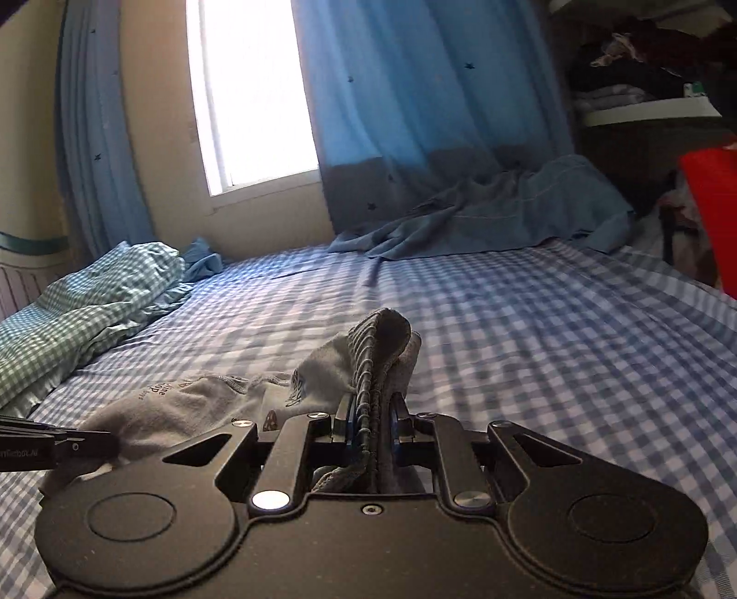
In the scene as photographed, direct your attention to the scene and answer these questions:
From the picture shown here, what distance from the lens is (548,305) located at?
478mm

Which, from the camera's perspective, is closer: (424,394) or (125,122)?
(424,394)

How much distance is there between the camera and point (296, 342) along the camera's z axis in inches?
20.16

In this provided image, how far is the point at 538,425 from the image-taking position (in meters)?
0.267

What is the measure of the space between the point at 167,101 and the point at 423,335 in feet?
4.702

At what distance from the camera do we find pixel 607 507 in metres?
0.046

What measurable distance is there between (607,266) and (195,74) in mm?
1570

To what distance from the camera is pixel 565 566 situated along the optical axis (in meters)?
0.035

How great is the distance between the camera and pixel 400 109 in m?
1.039

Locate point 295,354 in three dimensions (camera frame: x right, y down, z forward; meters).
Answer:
(-0.109, 0.052, 0.477)

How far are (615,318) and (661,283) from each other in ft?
0.548

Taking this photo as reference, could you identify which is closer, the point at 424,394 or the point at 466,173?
the point at 424,394

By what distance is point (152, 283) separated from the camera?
0.784 m

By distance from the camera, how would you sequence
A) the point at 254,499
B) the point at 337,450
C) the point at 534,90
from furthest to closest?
1. the point at 534,90
2. the point at 337,450
3. the point at 254,499

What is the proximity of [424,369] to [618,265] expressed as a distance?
48.4cm

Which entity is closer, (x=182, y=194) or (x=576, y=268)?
(x=576, y=268)

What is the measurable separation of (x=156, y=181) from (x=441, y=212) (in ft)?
3.832

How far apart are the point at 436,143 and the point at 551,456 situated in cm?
124.3

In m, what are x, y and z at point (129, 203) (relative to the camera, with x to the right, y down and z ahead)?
(-1.032, -0.482, 1.131)

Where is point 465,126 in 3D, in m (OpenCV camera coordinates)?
(0.329, -0.682, 1.060)

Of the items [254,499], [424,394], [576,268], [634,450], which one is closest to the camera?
[254,499]

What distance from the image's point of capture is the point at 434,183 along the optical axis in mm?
1158

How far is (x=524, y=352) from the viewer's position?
37.6 cm
